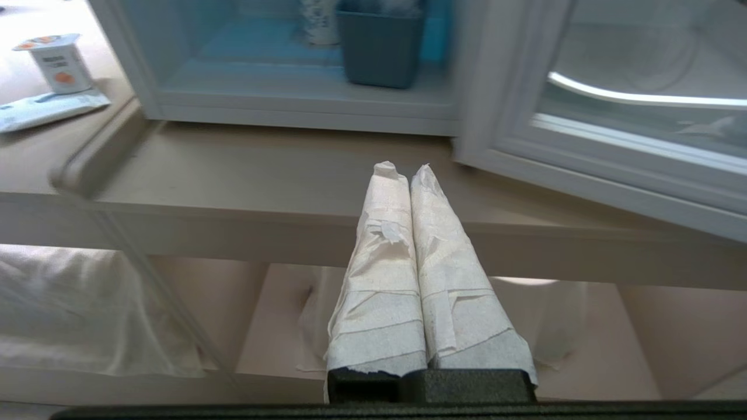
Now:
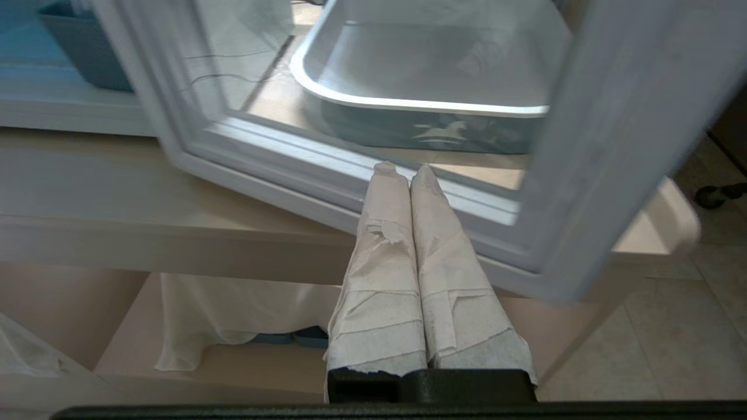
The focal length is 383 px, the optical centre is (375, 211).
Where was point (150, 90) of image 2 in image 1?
[498, 86]
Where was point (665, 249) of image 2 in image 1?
out of view
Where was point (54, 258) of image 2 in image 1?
[311, 256]
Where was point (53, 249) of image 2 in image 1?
[321, 247]
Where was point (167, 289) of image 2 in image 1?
[326, 287]
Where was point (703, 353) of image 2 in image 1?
out of view
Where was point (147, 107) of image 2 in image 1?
[478, 104]
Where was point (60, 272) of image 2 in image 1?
[221, 271]
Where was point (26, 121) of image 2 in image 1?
[277, 119]
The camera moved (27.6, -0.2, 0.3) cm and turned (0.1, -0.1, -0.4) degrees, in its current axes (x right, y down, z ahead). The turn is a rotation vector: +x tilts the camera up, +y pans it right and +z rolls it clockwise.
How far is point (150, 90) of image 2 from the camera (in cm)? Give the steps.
Match in image 1: (498, 86)
Lens distortion: small
Corrected for the turn = (498, 86) rotated by (-0.1, 0.1, 0.4) degrees = (500, 88)
Shift in x = 500 - 150 = 350 px
Pixels from centre = 500 - 375 = 125 px
Depth = (focal length · move right - pixels from centre · move ahead) / shift = (383 · 27.6 - 125 · 0.3) / 350 = (10570.8 - 37.5) / 350 = 10533.3 / 350 = 30.1 cm
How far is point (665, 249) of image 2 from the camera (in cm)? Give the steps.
Match in image 1: out of view, so can't triangulate
Depth by eye ≈ 32.1 cm
